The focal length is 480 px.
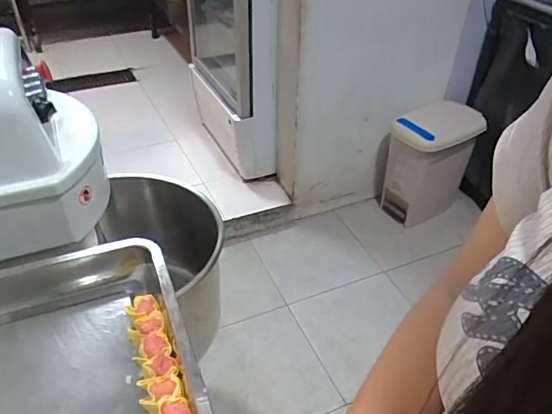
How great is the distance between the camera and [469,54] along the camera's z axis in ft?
5.560

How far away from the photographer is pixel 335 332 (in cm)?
155.2

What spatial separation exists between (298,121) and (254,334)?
2.389 feet

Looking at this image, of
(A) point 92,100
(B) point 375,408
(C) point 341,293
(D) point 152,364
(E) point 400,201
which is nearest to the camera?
(B) point 375,408

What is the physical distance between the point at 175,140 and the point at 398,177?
102.3 centimetres

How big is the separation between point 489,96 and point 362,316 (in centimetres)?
89.1

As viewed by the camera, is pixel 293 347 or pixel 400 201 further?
pixel 400 201

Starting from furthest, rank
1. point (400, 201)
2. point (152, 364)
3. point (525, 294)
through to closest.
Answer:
point (400, 201), point (152, 364), point (525, 294)

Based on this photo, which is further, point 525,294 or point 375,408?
point 375,408

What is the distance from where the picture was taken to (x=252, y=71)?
159.0 cm

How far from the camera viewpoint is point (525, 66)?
1608mm

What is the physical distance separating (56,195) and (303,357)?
989 millimetres

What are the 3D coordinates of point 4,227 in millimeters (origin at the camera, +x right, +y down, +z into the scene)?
(-406, 31, 720)

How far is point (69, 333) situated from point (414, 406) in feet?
1.405

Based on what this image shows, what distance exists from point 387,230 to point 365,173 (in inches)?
9.68

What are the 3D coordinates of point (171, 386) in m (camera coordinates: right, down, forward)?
(-0.111, 0.190, 0.508)

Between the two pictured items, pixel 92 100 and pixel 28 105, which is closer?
pixel 28 105

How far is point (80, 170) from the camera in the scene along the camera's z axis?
2.455 ft

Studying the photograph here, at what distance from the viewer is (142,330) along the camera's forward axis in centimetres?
56.1

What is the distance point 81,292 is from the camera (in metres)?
0.639

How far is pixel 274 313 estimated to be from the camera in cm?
159.7

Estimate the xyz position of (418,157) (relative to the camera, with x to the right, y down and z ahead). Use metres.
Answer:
(0.510, -0.178, 1.724)

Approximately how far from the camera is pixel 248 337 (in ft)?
4.984
